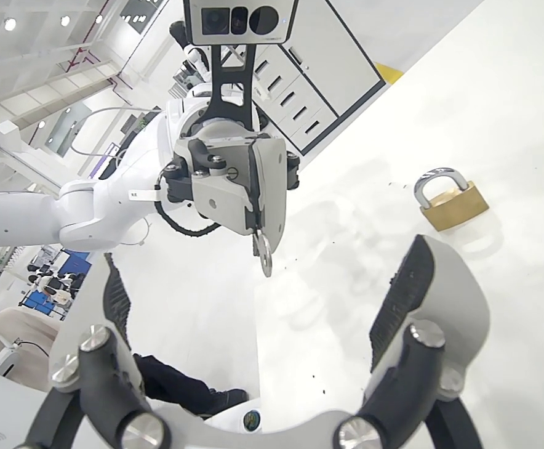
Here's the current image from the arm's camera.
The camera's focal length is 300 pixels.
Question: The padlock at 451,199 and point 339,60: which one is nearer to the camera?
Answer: The padlock at 451,199

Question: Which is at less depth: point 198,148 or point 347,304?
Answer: Point 198,148

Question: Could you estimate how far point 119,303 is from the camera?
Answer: 10.1 centimetres

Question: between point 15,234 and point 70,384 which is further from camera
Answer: Point 15,234

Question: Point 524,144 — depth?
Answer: 26.2 centimetres

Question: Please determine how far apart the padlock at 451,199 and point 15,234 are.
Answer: 53.5 centimetres

